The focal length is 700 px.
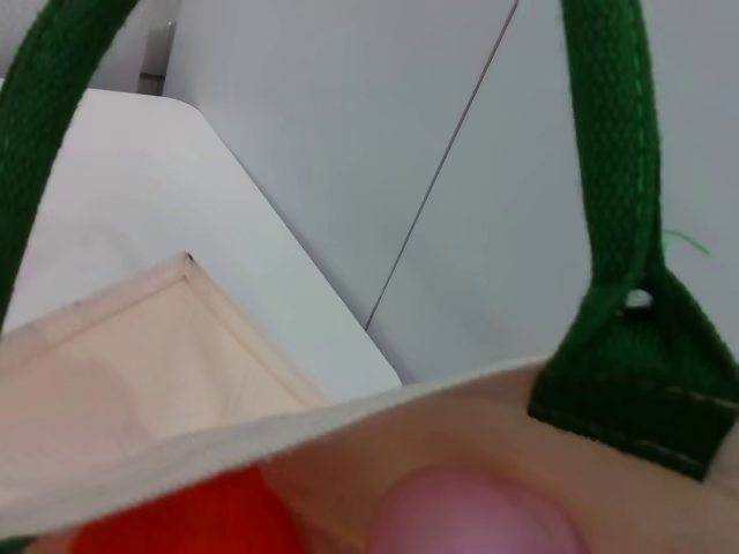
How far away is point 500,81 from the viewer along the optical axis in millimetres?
366

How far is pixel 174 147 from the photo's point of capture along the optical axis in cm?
55.8

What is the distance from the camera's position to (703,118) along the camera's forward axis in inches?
11.36

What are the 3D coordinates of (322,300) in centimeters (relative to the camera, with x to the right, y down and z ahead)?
(-3.6, 1.5, 46.4)

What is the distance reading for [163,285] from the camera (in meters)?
0.42

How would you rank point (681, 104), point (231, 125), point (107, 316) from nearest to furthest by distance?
point (681, 104), point (107, 316), point (231, 125)

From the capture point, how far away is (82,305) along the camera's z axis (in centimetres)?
37.5

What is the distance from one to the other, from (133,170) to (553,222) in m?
0.31

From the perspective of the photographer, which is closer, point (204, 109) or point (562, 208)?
point (562, 208)

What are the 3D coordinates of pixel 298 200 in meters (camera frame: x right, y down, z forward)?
(-0.058, -0.058, 0.518)

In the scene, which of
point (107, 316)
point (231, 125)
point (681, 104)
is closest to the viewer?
point (681, 104)

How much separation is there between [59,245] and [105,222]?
4.0 cm

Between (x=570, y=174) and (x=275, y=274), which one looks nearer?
(x=570, y=174)

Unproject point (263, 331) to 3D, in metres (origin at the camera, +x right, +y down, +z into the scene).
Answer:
(-0.067, 0.032, 0.415)

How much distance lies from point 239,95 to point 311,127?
10.3 cm

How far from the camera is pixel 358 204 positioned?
466mm

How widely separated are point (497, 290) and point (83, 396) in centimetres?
21.5

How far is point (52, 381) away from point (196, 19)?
0.39 meters

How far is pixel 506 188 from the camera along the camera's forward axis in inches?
14.57

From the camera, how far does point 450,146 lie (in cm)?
40.0

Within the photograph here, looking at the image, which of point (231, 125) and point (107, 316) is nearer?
point (107, 316)

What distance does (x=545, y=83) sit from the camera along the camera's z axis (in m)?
0.34

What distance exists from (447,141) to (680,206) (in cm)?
14.2
